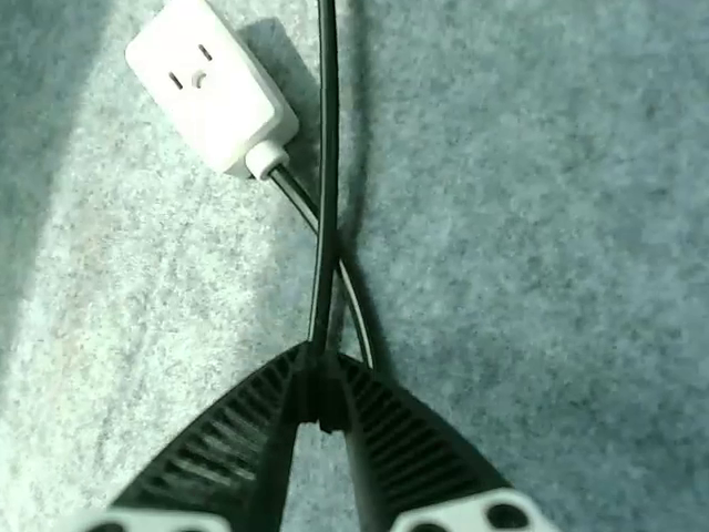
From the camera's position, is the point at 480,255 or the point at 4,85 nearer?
the point at 480,255

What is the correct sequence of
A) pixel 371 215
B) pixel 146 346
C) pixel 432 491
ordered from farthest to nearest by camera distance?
pixel 146 346, pixel 371 215, pixel 432 491

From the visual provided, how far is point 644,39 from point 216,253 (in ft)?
0.462

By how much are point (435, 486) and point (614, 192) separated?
3.42 inches

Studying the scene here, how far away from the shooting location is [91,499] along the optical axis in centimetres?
17.4

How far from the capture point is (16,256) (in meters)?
0.208

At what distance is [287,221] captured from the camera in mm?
162

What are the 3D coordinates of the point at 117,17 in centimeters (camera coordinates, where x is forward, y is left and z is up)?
(20.6, 10.3, 10.3)

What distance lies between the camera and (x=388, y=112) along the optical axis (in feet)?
0.503

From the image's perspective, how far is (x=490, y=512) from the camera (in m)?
0.075

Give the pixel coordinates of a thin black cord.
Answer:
[326, 166]

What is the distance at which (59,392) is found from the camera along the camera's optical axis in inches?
7.37

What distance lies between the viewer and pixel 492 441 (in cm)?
13.0

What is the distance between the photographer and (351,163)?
0.509 ft

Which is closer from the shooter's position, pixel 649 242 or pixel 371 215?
pixel 649 242

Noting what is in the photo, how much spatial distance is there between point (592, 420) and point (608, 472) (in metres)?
0.012

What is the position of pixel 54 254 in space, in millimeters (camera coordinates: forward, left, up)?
(200, 125, 5)

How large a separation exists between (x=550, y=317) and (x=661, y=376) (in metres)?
0.028
